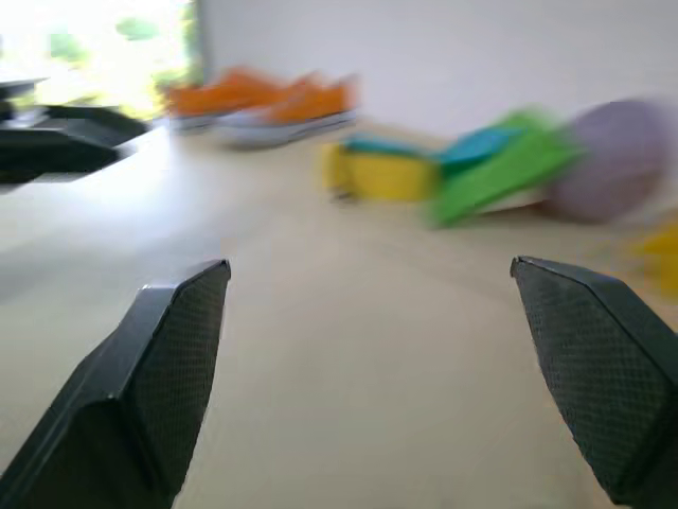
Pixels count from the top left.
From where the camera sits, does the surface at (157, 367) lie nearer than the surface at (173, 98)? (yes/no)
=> yes
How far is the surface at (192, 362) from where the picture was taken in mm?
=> Depth: 76 millimeters.
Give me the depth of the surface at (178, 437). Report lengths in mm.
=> 70 millimeters from the camera.
